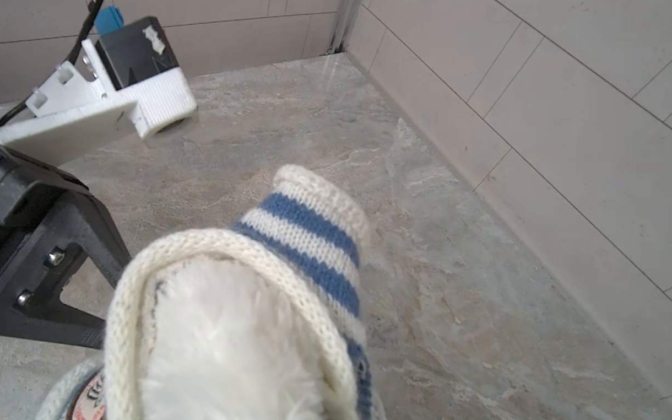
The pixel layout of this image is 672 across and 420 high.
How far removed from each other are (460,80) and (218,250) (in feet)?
2.033

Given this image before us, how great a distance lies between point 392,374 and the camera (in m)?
0.415

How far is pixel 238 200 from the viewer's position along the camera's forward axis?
1.593 ft

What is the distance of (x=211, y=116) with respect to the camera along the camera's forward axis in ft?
1.856

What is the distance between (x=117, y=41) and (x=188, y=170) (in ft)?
1.159

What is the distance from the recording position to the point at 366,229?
14.0 cm

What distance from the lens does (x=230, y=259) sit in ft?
0.357

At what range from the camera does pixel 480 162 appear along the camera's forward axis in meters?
0.656

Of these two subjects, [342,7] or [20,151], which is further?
[342,7]

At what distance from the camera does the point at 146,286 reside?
10.6 centimetres

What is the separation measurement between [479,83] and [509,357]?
0.372 m

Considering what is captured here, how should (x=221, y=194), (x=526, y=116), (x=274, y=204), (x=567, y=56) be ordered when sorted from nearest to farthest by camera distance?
(x=274, y=204)
(x=221, y=194)
(x=567, y=56)
(x=526, y=116)

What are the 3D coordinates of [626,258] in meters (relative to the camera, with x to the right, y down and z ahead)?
(0.346, 0.059, 0.538)

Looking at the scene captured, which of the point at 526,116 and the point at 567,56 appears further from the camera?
the point at 526,116

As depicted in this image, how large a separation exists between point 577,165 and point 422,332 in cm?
29.4

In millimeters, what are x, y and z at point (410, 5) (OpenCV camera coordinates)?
(114, -321, 693)

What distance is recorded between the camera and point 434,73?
0.684 metres

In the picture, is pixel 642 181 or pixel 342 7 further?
pixel 342 7

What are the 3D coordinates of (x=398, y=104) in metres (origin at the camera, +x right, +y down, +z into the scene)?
(0.107, -0.183, 0.757)

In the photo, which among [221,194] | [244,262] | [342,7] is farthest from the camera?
[342,7]

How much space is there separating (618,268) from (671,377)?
0.130 m

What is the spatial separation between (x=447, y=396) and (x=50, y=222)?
0.415 m

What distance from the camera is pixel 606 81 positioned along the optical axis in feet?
1.699
